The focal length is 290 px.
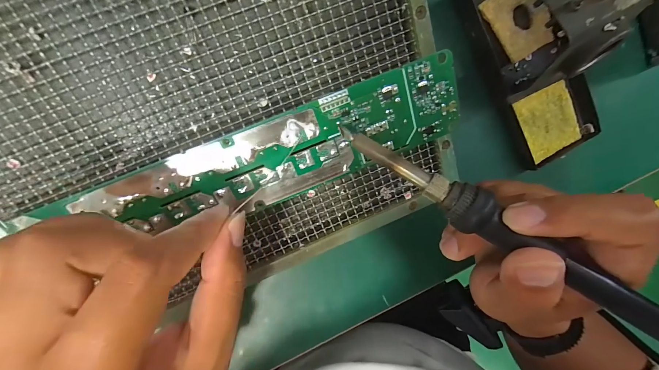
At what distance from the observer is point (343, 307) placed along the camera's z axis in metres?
0.242

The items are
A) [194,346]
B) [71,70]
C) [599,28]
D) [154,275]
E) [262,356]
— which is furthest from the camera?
[262,356]

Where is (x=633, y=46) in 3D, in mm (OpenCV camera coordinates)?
(281, -129, 264)

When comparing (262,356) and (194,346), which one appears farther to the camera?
(262,356)

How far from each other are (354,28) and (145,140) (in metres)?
0.137

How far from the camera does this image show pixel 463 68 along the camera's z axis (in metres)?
0.244

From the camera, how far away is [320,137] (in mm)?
159

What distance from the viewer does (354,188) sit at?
7.98 inches

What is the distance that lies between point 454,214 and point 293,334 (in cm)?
18.0

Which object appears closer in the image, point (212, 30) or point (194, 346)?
point (194, 346)

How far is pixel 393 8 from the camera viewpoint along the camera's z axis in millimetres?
168

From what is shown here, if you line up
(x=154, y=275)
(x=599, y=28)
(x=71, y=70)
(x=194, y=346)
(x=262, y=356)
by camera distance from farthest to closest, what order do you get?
(x=262, y=356) → (x=599, y=28) → (x=71, y=70) → (x=194, y=346) → (x=154, y=275)

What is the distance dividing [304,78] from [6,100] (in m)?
0.149

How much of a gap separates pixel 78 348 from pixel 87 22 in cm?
14.5

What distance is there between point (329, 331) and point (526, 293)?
0.170 m

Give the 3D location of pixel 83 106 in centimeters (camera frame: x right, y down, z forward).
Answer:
(-12.8, -4.1, 14.8)

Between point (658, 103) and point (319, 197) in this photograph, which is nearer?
point (319, 197)

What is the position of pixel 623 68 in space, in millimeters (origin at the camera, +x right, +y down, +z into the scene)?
(287, -113, 278)

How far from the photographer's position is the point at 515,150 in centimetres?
24.2

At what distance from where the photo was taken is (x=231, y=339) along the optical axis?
0.134 metres

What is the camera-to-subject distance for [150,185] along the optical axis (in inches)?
5.87

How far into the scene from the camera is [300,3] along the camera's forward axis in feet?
0.515

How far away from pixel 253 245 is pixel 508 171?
228mm
